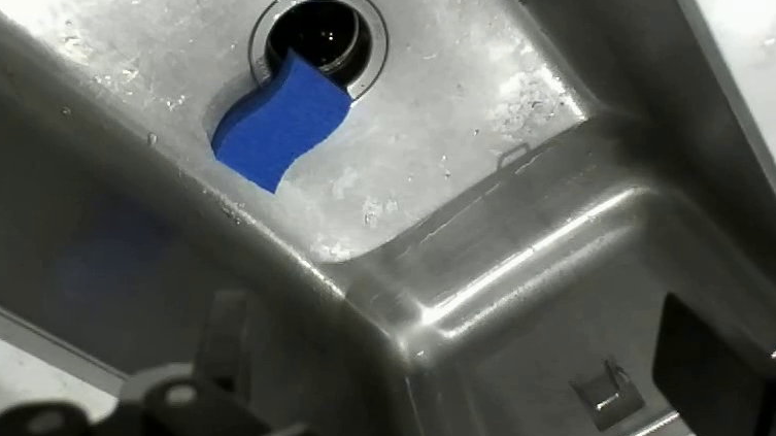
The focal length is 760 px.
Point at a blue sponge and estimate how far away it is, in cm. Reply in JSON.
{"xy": [288, 114], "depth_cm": 64.2}
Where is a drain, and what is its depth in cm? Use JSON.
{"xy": [319, 22], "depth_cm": 62.6}
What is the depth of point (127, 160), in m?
0.642
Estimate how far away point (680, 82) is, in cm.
50.6
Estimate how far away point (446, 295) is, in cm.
81.6
